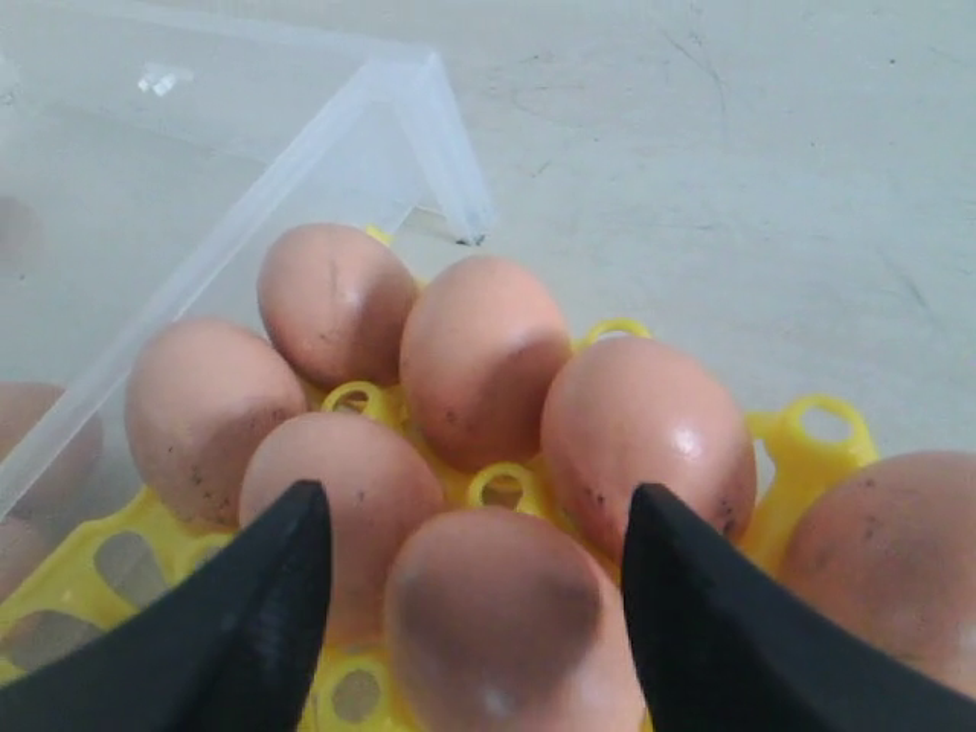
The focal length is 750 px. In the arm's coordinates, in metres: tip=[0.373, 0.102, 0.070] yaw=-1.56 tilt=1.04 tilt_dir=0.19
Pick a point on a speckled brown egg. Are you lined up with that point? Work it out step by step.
Speckled brown egg: pixel (337, 293)
Where the gripper would land if lowered straight down: (490, 546)
Gap right in the picture ≈ -0.044 m
Gap up in the picture ≈ 0.077 m
Picture right, in the arm's axes = (cos(yaw), sin(yaw)) = (cos(-1.56), sin(-1.56)) = (0.011, -1.000)
Picture up, in the arm's axes = (-sin(yaw), cos(yaw)) = (1.000, 0.011)
Move = gap right · picture right + gap up · picture up = -0.044 · (0.011, -1.000) + 0.077 · (1.000, 0.011) = (0.077, 0.045) m
New position = tip + move = (0.373, 0.102) + (0.077, 0.045) = (0.450, 0.147) m
Distance to move = √(0.077² + 0.045²) = 0.089 m
Lined up (within 0.02 m)? 0.089 ≥ 0.02, so no
